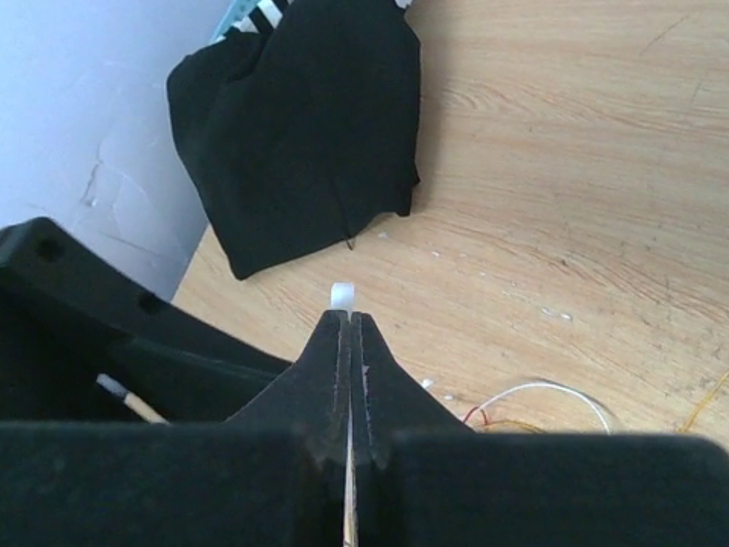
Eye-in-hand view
The point at (x=372, y=85) is at a depth of 556 millimetres.
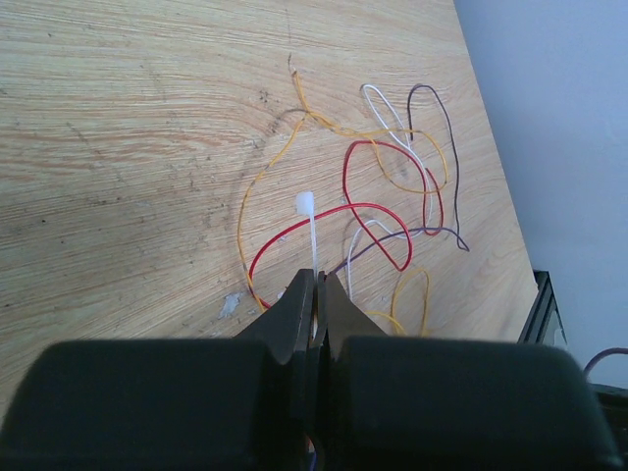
The point at (x=99, y=430) is at a depth of 30 millimetres.
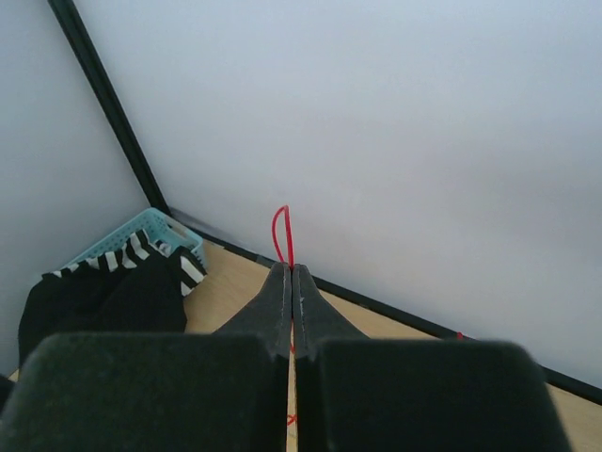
The point at (x=262, y=294) is at a depth of 107 millimetres.
